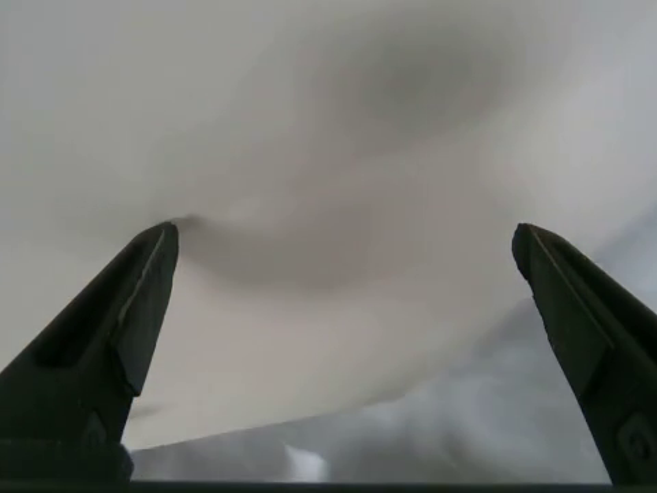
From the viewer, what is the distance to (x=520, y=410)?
0.604 m

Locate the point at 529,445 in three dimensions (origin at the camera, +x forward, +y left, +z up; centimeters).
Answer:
(58.9, -26.0, -25.9)

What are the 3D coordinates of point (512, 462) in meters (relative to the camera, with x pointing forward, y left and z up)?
(0.594, -0.241, -0.283)

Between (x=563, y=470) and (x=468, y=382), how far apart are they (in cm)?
14.9

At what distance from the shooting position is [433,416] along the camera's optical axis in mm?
661

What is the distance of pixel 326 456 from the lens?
29.03 inches

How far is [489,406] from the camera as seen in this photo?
62.5 centimetres

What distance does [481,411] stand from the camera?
0.629 meters

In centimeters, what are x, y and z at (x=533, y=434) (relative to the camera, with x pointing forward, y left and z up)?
(58.9, -26.5, -24.5)

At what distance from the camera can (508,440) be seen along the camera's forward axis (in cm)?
60.3

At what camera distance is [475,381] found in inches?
25.33

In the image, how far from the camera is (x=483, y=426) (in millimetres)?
622

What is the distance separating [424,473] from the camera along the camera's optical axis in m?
0.649
